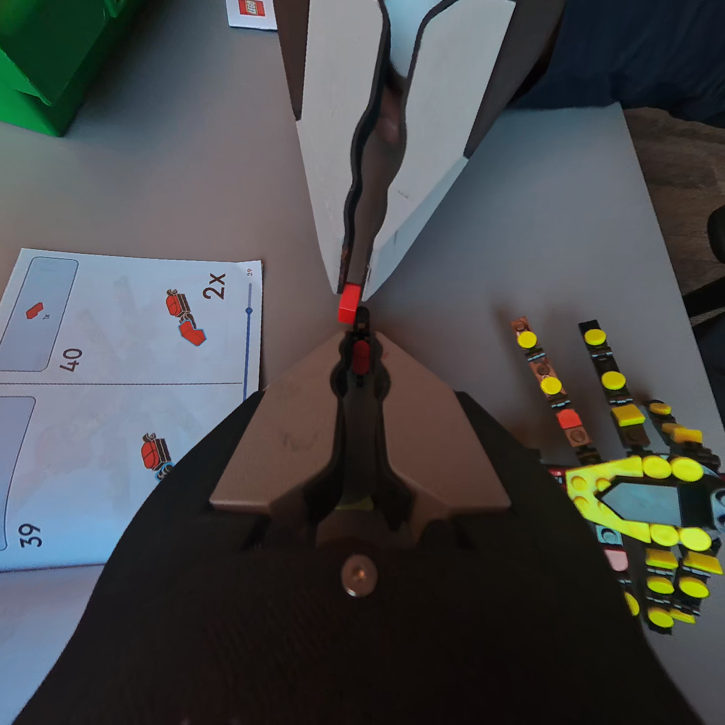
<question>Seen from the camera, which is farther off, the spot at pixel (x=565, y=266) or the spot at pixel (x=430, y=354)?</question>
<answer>spot at pixel (x=565, y=266)</answer>
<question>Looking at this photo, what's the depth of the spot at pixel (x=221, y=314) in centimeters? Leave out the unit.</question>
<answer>14.6</answer>
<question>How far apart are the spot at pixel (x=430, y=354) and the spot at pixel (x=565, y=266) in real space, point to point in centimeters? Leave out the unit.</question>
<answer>11.1</answer>
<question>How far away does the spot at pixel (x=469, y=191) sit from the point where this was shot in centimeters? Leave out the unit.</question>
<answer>19.2</answer>
